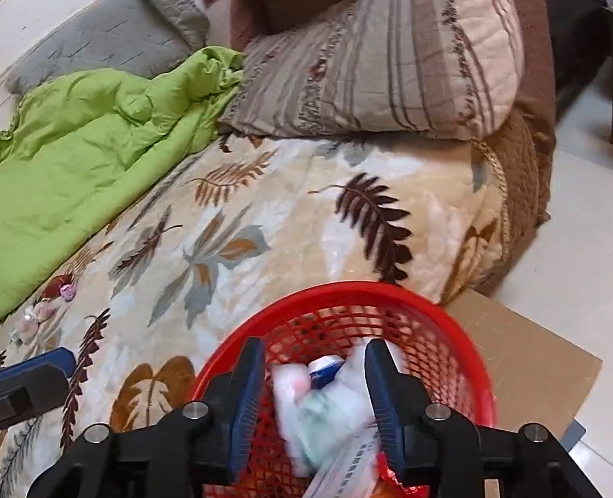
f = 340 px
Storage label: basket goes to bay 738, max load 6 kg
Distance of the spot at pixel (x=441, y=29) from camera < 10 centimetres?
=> No
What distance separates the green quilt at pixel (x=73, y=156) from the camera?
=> 68.7 centimetres
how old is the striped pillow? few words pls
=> Can't tell from the photo
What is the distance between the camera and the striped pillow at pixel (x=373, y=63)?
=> 34.8 centimetres
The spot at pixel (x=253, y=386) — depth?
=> 9.7 centimetres
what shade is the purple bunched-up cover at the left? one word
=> Green
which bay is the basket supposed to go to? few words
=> Bay 738
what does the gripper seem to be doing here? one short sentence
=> It seems to be picking items from, or putting them into, a basket next to a bed.
